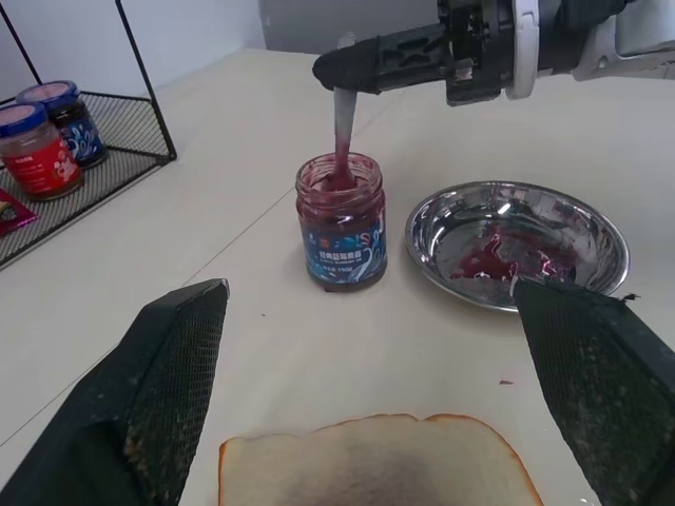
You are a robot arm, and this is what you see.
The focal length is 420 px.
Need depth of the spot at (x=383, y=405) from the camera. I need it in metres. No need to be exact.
0.22
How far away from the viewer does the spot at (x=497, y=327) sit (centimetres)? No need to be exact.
25
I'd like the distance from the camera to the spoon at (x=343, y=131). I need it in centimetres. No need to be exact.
25
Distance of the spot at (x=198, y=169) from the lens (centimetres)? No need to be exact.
44
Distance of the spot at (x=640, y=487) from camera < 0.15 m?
yes
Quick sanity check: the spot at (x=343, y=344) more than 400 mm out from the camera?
no
